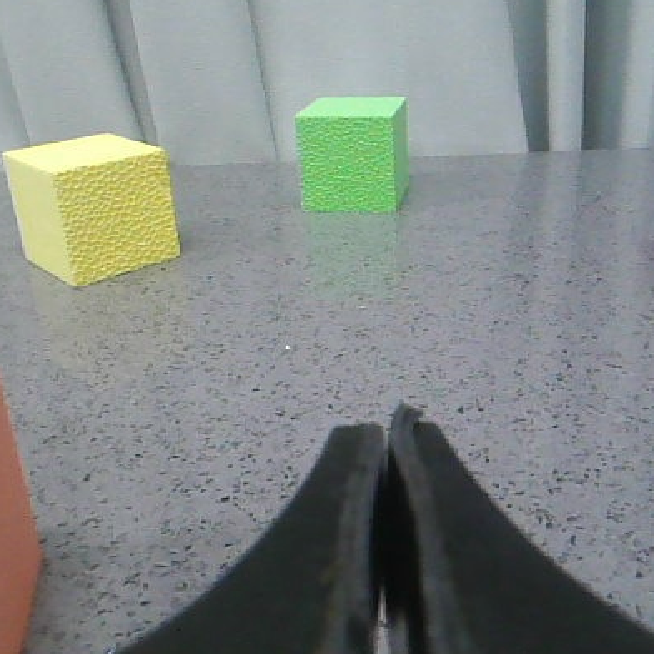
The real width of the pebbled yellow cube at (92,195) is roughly 3.2 in.
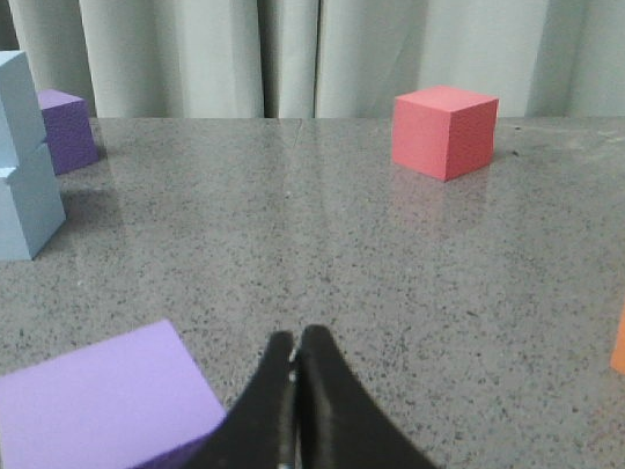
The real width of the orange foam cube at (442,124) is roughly 3.3 in.
